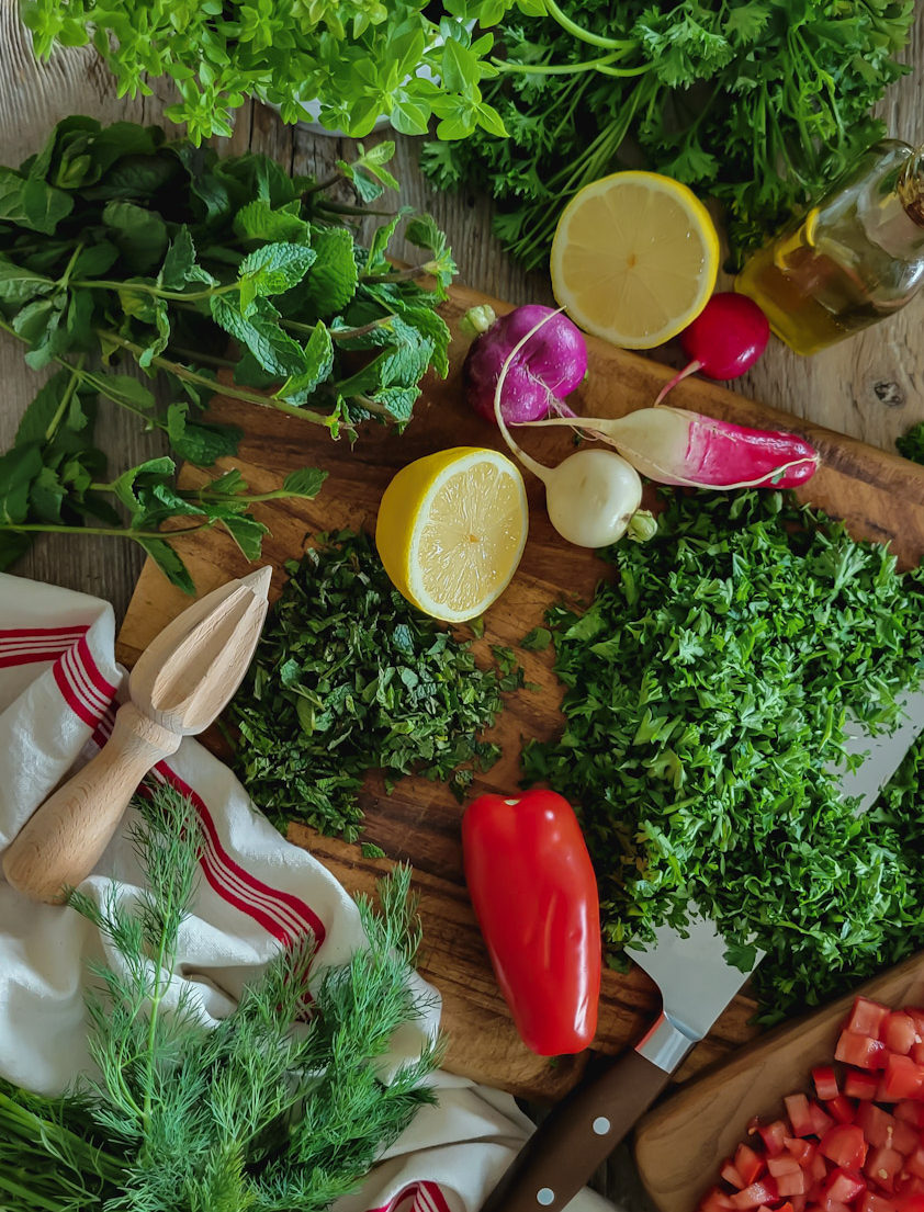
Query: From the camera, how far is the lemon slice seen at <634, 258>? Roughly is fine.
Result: 54 cm
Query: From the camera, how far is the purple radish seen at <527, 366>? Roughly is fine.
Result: 53 cm
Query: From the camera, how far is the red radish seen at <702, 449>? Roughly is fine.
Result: 53 cm
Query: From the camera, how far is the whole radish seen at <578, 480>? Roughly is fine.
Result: 53 cm
